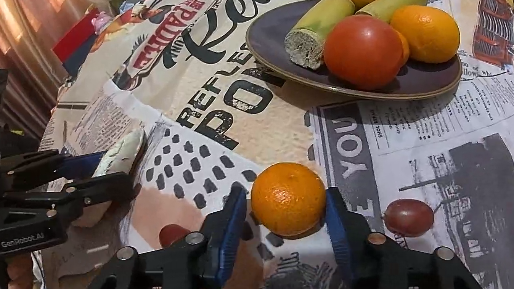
The dark plate @ (275, 45) lies at a distance from the tomato @ (360, 52) of about 93 millimeters.
The width of the small orange is 37 millimeters.
When the tomato and the dark plate are compared by distance to the camera, the closer is the tomato.
The range from the camera to the small orange is 104 millimeters.
